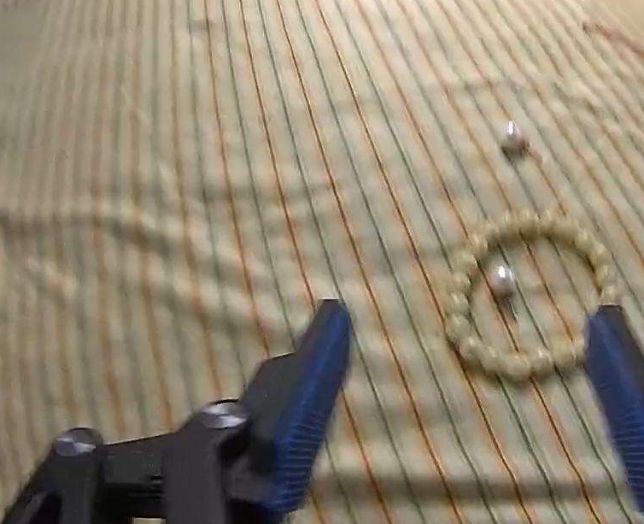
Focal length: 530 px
Q: Work out how far the striped sheet at <119, 172> is from the camera's viewpoint.
A: 20.3 centimetres
Q: What's the depth of point <37, 314> in this frame?
A: 18.1 centimetres
Q: Next: point <418, 255> or point <453, 66>, which is closer to the camera?
A: point <418, 255>
Q: Would you say point <419, 337> or point <221, 184> is farther from the camera?
A: point <221, 184>
Q: Report the depth value at point <197, 335>.
A: 17.3 centimetres
Q: How far is point <178, 397> from where the picture was taken?
A: 16.5 centimetres
